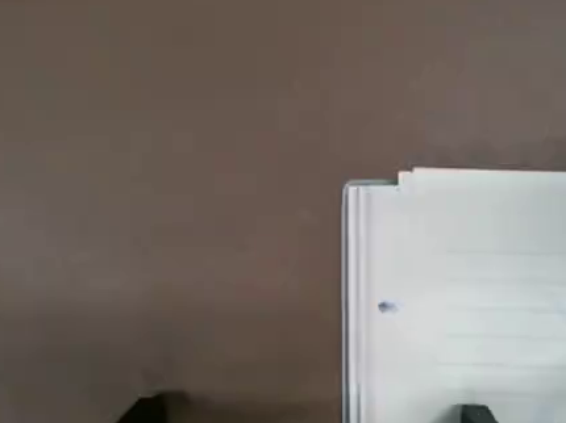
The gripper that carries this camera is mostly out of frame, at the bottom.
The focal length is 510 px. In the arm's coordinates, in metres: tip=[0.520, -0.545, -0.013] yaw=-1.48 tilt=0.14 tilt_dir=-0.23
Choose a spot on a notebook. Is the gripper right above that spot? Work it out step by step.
Notebook: pixel (565, 342)
Going straight down, the gripper lands at: (316, 408)
Error right in the image ≈ 0.069 m
Error up in the image ≈ 0.024 m
Image right, in the arm's axes = (cos(yaw), sin(yaw)) = (cos(-1.48), sin(-1.48)) = (0.091, -0.996)
Image up, in the arm's axes = (-sin(yaw), cos(yaw)) = (0.996, 0.091)
Move = error right × image right + error up × image up = 0.069 × (0.091, -0.996) + 0.024 × (0.996, 0.091) = (0.030, -0.067) m
Goal = tip + move = (0.520, -0.545) + (0.030, -0.067) = (0.550, -0.612) m
Length of the move = √(0.030² + (-0.067)²) = 0.073 m
Lined up (within 0.02 m)? 0.073 ≥ 0.02, so no
